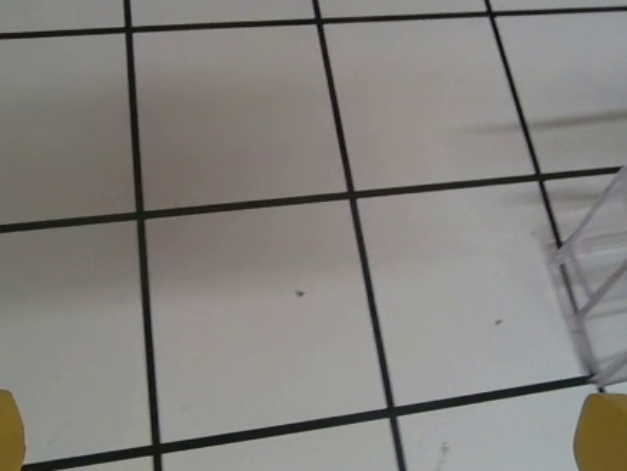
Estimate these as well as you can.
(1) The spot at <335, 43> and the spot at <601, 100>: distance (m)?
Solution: 0.150 m.
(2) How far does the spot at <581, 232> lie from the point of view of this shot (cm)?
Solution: 28.8 cm.
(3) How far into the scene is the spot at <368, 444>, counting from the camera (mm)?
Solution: 243 mm.
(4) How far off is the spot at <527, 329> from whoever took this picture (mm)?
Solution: 268 mm.
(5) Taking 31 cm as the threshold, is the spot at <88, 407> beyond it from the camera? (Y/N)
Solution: N.
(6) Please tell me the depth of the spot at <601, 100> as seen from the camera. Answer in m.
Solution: 0.313 m.
